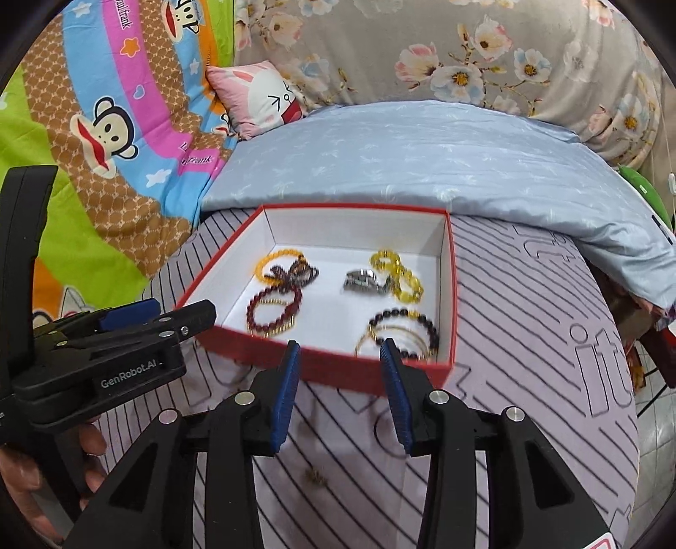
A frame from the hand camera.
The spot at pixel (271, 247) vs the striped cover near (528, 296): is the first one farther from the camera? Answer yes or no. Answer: yes
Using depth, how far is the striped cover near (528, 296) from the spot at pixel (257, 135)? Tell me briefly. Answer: approx 94.2cm
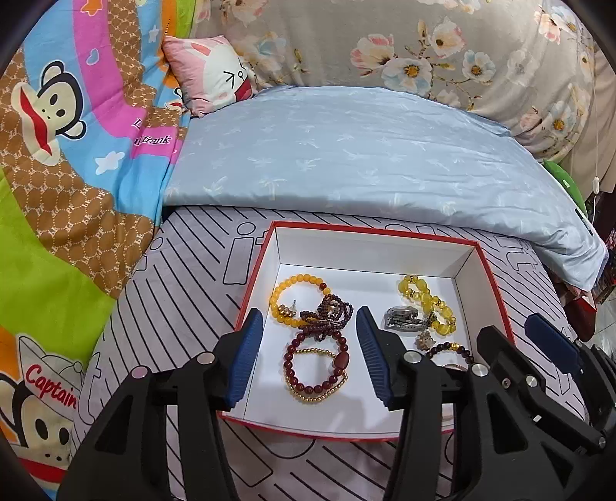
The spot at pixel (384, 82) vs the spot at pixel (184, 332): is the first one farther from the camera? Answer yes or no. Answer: yes
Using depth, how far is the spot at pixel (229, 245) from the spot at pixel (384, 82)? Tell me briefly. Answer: approx 97.5cm
